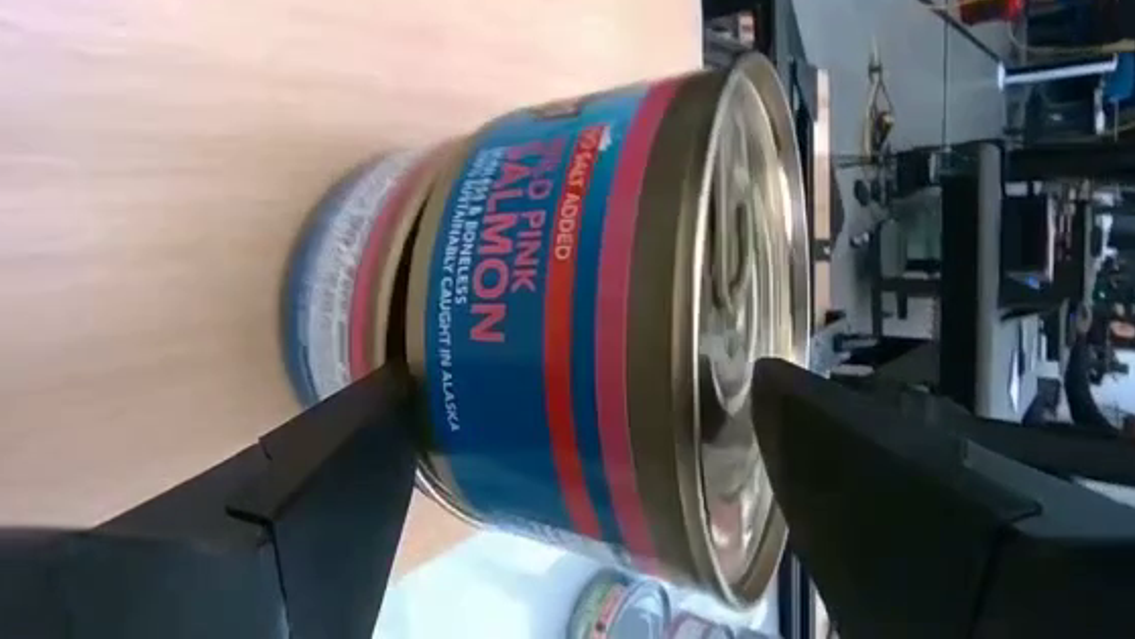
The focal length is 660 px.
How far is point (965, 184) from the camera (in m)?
0.933
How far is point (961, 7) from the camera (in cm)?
504.2
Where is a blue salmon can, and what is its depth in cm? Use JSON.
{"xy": [609, 275], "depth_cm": 8.6}
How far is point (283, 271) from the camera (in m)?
0.139
